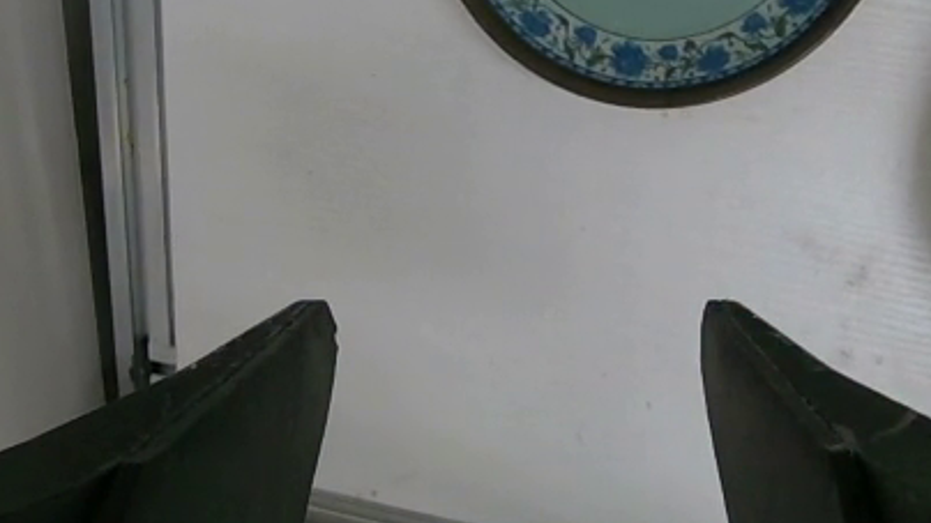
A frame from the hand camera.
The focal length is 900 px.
Measured horizontally, which side edge of the photo is a longer distance from the metal rail located at column 114, row 1: right or left? right
If the metal rail located at column 114, row 1 were dragged vertically to the bottom of the photo, would the bottom-left quarter contain it? yes
